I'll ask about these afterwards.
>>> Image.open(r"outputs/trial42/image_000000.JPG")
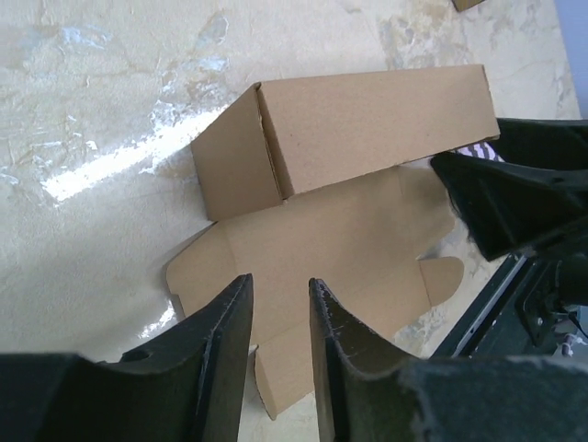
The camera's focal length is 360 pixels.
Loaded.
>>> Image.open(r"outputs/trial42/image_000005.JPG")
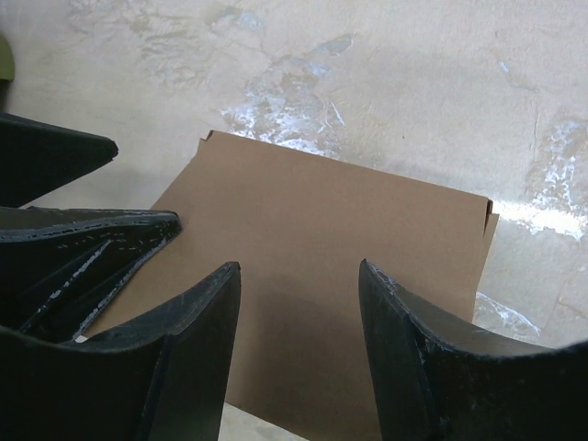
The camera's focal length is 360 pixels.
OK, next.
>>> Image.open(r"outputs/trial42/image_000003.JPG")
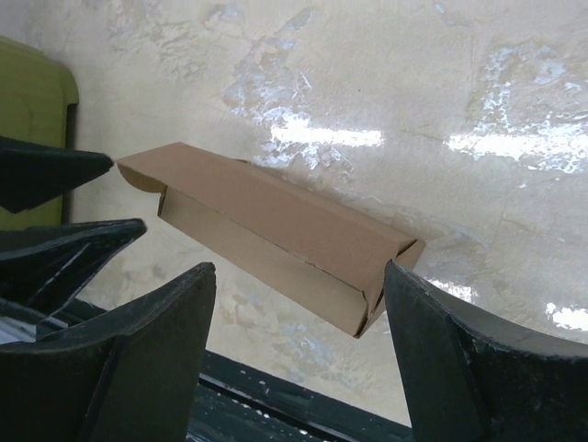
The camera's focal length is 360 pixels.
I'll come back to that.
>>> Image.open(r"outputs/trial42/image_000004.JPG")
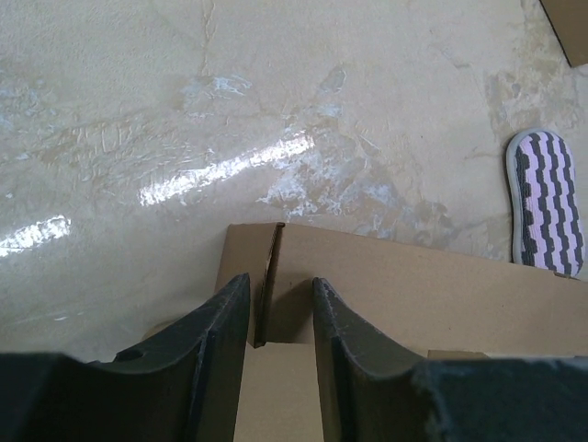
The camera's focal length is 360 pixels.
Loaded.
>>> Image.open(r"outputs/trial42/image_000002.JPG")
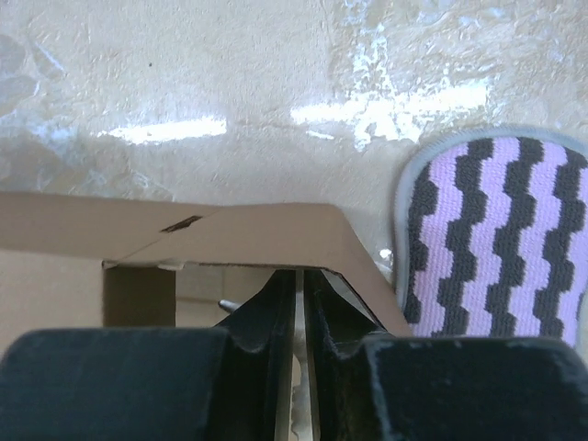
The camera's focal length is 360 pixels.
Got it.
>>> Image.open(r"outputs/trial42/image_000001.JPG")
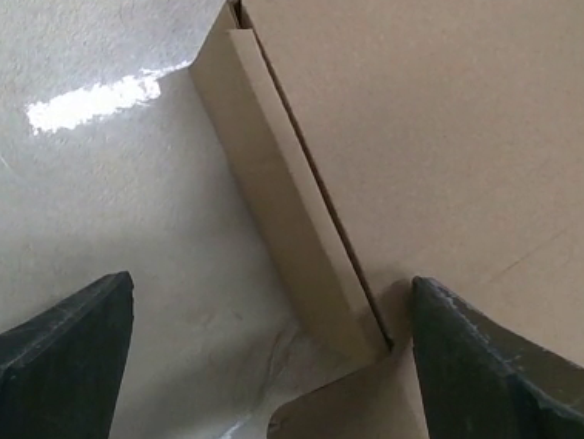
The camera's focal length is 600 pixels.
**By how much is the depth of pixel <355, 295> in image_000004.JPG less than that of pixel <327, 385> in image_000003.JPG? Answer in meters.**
0.169 metres

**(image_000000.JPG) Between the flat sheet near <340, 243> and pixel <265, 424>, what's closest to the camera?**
Pixel <265, 424>

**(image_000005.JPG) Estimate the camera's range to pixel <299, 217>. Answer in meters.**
Approximately 0.190 metres

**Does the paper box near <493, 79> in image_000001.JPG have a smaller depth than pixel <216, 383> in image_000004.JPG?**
No

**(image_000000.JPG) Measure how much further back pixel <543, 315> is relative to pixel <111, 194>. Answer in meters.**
Approximately 0.252 metres

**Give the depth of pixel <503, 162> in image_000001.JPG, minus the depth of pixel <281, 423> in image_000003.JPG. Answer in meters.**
-0.190 metres

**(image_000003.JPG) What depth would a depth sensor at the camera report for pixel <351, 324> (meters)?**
Approximately 0.211 metres

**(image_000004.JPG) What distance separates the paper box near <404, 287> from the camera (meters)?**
Approximately 0.167 metres

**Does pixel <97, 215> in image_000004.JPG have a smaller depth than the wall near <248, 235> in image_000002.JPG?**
No

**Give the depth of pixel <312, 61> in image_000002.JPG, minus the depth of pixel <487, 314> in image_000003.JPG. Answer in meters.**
0.068 metres

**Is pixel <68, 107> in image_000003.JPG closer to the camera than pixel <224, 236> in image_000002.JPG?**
No

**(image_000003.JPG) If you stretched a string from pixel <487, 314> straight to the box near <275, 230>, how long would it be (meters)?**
Approximately 0.118 metres

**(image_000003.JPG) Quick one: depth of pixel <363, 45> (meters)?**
Approximately 0.287 metres

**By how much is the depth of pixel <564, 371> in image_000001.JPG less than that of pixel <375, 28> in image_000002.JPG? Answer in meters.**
0.066 metres

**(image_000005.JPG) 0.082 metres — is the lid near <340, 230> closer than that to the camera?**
No

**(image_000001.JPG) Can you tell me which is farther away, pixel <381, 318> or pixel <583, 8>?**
Pixel <583, 8>

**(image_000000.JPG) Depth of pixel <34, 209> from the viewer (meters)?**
Approximately 0.177 metres

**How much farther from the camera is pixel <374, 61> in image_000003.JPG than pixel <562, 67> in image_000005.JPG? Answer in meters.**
0.054 metres

